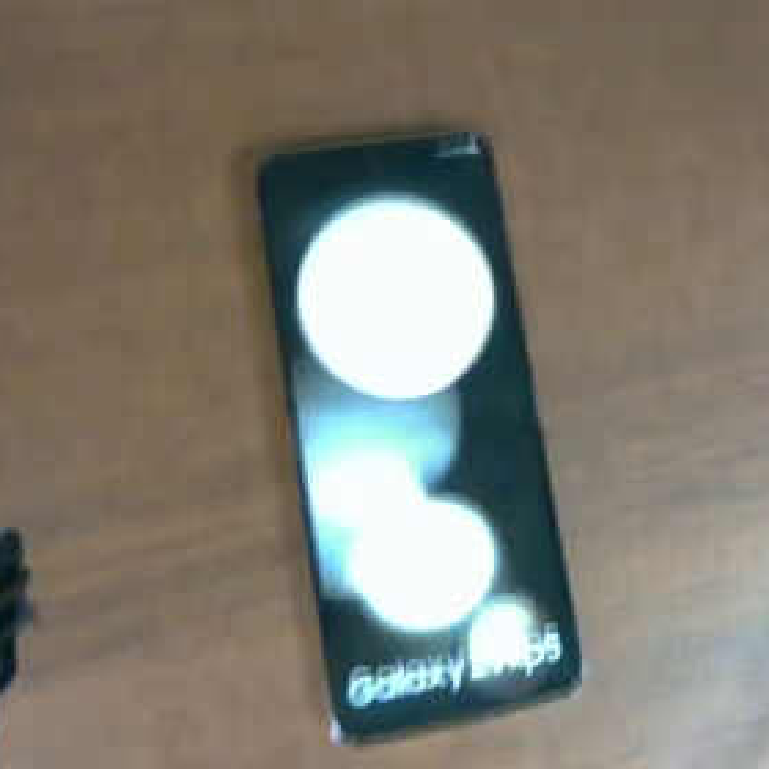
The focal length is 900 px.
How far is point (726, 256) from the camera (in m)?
0.286
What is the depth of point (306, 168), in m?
0.263
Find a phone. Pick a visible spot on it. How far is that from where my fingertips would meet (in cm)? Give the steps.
Where the fingertips would meet: pixel (443, 592), depth: about 9.5 cm
Phone: pixel (399, 317), depth: about 26.0 cm
Ahead = object depth - fingertip depth = 26.0 - 9.5 = 16.5 cm
Right of the fingertips: about -1.4 cm
Down from the fingertips: about -2.2 cm
Straight-line distance = sqrt(ahead^2 + right^2 + down^2) = sqrt(16.5^2 + (-1.4)^2 + (-2.2)^2) = 16.7 cm
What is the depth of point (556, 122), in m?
0.285
